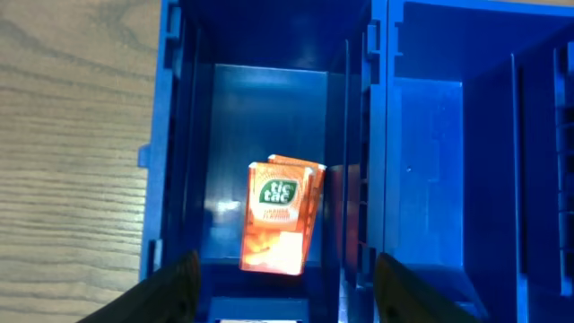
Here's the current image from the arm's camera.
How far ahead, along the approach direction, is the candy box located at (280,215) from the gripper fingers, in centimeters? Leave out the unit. 5.3
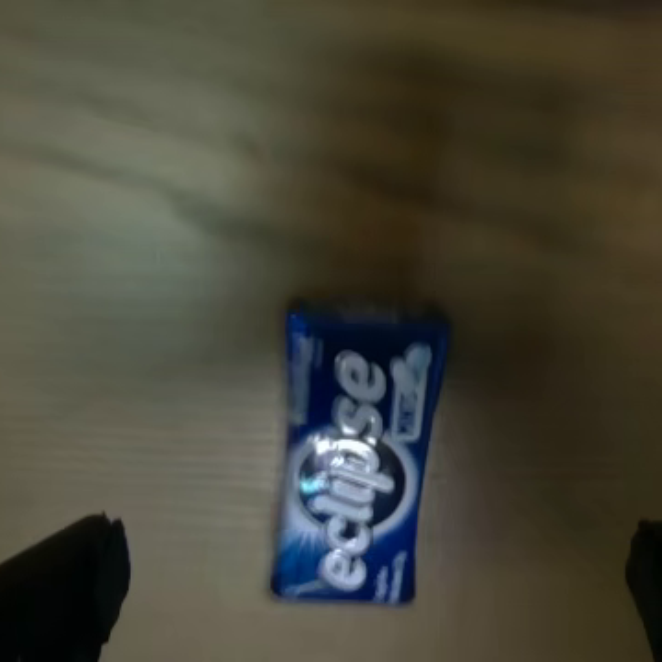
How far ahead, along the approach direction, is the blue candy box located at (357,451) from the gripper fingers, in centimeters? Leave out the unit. 3.7
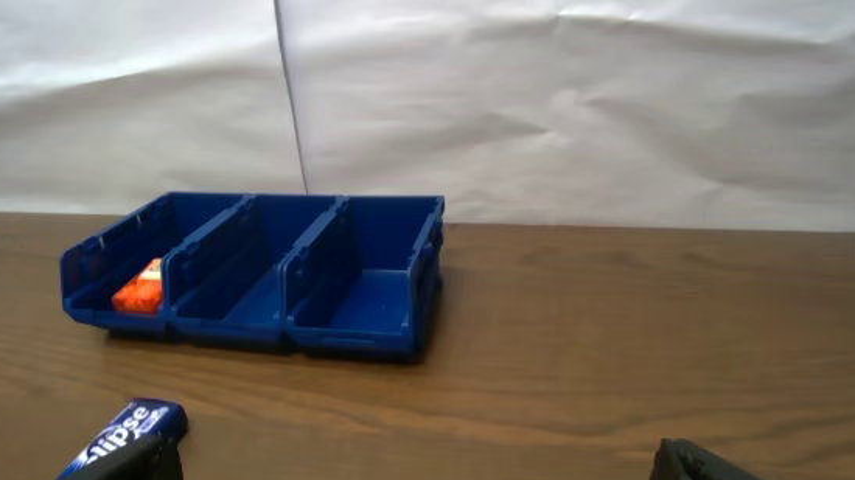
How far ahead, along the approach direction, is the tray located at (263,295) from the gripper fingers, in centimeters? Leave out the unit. 34.3
